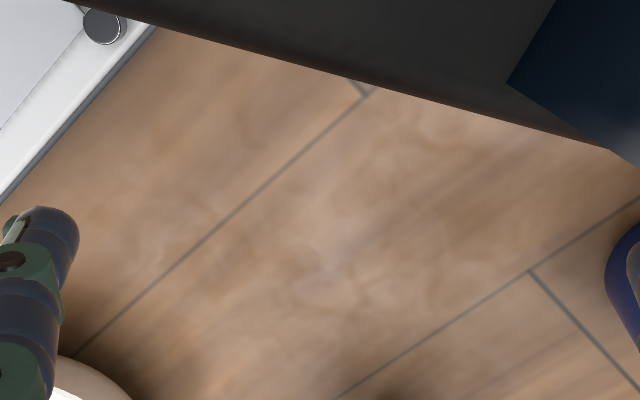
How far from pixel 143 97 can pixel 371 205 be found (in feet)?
0.408

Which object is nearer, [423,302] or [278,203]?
[278,203]

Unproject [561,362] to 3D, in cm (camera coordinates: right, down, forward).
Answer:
(14.1, 9.5, 32.9)

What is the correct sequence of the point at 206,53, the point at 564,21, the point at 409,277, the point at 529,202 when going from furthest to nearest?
the point at 409,277 → the point at 529,202 → the point at 206,53 → the point at 564,21

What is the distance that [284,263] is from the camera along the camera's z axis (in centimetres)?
30.8

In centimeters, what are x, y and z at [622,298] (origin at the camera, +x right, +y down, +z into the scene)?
(14.8, 4.8, 27.6)

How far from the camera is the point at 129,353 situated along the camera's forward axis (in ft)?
1.123

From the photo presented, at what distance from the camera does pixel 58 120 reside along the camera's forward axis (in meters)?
0.260

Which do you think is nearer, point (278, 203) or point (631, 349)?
point (278, 203)

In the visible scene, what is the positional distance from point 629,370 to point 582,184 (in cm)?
12.9

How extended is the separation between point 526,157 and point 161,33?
18.2cm

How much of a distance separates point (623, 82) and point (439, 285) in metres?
0.260

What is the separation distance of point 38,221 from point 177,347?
27.0 centimetres

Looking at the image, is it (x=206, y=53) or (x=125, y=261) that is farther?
(x=125, y=261)

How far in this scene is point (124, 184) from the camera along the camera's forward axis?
292mm

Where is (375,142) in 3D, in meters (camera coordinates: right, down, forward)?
(0.027, -0.028, 0.275)

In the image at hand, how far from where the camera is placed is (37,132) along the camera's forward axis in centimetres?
26.3

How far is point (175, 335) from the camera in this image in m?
0.334

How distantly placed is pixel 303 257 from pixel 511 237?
0.110m

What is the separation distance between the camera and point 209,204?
0.966 feet

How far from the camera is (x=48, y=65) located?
247mm

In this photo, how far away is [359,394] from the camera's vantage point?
347 millimetres

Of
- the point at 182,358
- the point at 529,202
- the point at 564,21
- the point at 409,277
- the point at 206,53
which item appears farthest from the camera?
the point at 182,358
